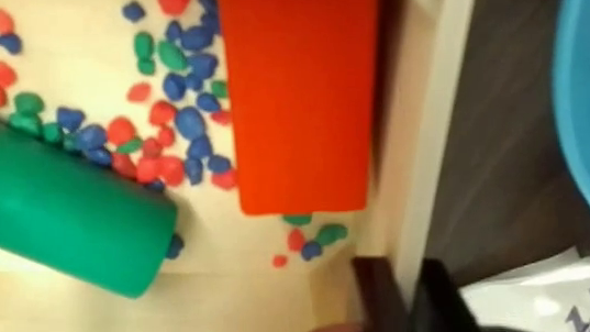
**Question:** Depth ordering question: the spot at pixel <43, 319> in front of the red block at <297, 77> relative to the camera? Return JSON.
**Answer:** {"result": false}

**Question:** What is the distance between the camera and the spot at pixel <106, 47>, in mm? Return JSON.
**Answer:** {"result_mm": 193}

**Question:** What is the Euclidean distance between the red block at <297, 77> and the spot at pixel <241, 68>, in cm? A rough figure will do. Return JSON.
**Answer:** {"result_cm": 1}

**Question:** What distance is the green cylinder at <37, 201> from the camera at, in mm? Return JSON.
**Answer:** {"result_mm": 196}

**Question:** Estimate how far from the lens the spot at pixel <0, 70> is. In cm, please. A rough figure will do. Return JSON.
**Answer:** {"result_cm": 19}

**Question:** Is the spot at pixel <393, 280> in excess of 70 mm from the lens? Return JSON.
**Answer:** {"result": true}

